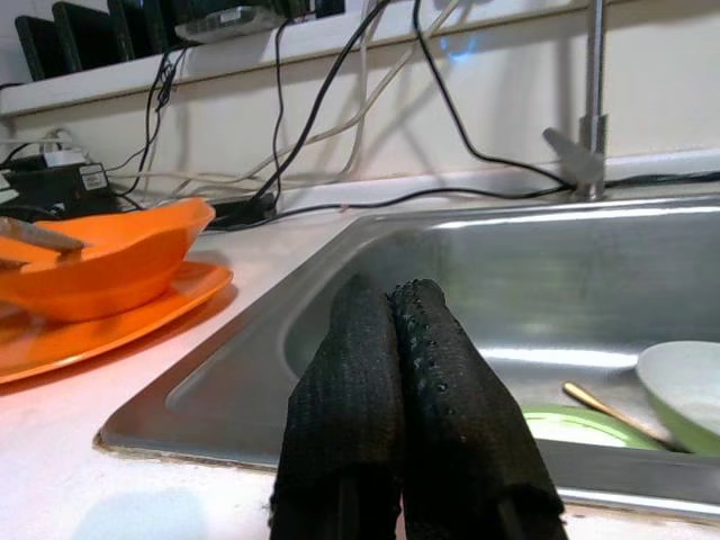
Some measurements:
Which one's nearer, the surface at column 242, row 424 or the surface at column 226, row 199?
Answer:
The surface at column 242, row 424.
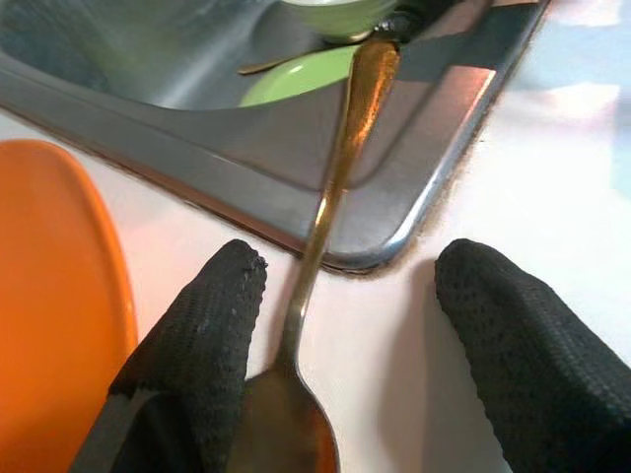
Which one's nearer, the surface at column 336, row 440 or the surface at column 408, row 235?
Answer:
The surface at column 336, row 440.
